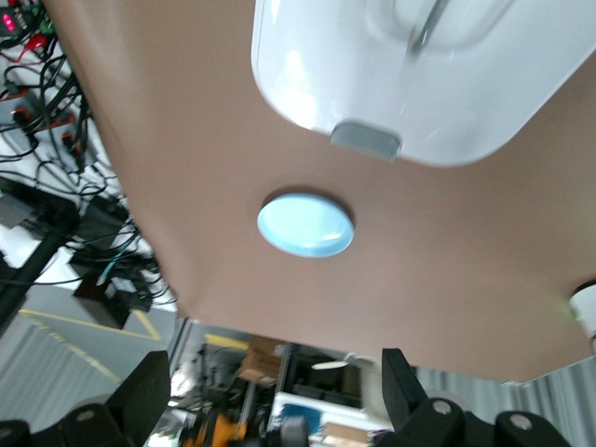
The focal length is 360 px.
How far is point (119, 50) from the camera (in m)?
0.484
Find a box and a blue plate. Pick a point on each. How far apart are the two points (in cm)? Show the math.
Box: pixel (410, 84), depth ≈ 28.7 cm
Blue plate: pixel (305, 224), depth ≈ 70.4 cm
Offset across the image ≈ 13.6 cm
Depth offset = 70.4 − 28.7 = 41.7 cm
Distance = √(offset across the image² + depth offset²) = √(13.6² + 41.7²) = 43.9 cm
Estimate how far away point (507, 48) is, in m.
0.255
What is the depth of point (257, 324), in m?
1.199
